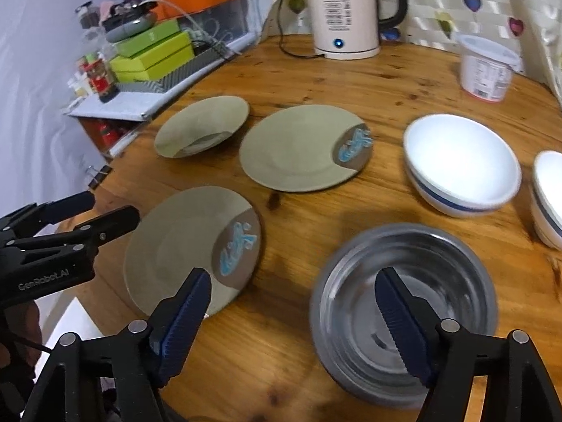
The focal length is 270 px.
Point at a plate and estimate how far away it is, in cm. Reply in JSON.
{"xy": [302, 147], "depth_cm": 30.5}
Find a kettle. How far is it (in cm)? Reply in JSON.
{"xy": [345, 24], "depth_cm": 41.8}
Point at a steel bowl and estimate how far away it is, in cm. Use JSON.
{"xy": [437, 266], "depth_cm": 17.5}
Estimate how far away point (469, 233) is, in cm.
20.7
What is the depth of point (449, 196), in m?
0.17
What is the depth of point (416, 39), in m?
0.51
